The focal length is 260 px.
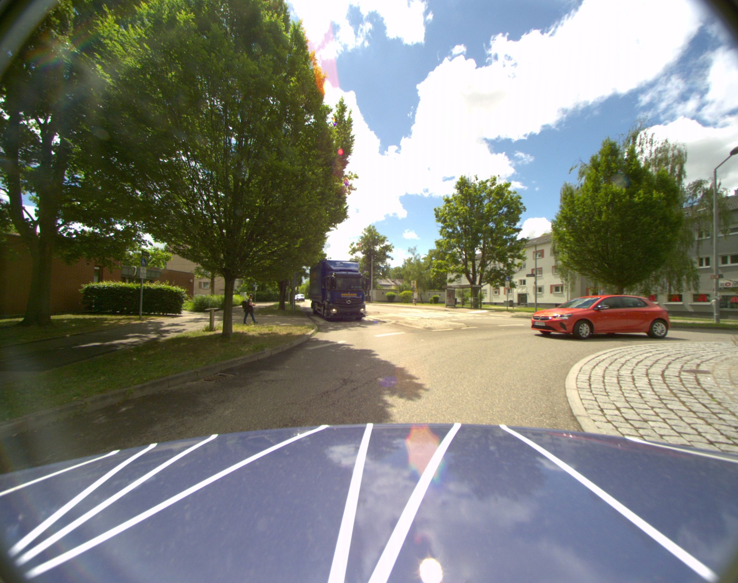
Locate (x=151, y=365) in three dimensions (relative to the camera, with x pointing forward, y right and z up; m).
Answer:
(5.83, -4.93, -1.61)

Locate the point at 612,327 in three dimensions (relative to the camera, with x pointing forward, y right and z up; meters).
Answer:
(8.22, 7.67, -1.05)

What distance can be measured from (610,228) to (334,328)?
50.3 feet

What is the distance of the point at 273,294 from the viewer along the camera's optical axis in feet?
168

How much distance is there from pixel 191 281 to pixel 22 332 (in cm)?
2185

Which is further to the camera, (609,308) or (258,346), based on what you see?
(609,308)

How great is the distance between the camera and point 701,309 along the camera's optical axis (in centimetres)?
2477

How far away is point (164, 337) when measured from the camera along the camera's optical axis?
905 cm

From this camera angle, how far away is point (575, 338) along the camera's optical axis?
31.1ft

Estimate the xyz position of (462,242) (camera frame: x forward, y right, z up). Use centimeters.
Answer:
(3003, 1070, 606)

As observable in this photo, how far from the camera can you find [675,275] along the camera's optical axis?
20510mm

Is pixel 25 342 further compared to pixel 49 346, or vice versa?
pixel 25 342

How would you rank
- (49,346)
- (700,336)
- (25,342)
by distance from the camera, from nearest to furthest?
(49,346) < (25,342) < (700,336)

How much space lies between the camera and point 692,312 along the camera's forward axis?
83.1 ft

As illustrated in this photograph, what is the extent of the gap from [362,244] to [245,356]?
46.5 meters

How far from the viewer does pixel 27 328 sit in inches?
355

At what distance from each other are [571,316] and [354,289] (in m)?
10.6

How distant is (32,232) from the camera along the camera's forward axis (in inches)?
355

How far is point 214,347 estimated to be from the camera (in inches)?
293

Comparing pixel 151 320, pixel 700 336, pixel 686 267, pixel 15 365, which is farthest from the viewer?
pixel 686 267

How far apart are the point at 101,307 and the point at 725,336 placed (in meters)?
29.4

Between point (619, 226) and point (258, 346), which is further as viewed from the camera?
point (619, 226)

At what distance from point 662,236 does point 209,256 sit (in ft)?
65.8
